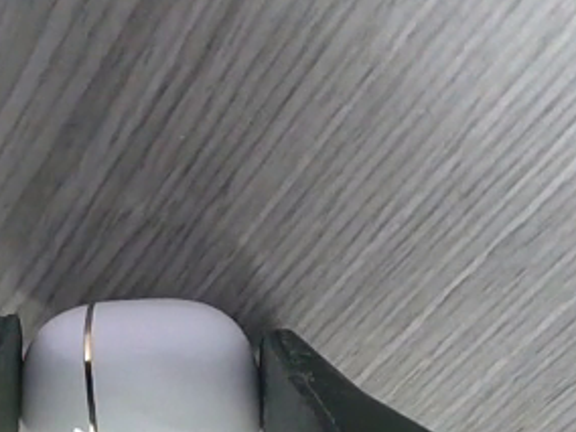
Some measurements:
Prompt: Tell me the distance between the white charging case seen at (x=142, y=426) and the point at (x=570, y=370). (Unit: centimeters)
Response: Approximately 8.0 centimeters.

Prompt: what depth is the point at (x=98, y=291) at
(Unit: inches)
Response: Around 5.9 inches.

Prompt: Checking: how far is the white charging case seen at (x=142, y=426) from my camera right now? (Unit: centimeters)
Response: 13.2 centimeters from the camera.

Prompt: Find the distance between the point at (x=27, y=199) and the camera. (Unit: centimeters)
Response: About 14.2 centimeters from the camera.

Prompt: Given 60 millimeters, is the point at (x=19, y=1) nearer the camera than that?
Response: No

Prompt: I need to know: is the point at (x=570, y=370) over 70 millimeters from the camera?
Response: Yes

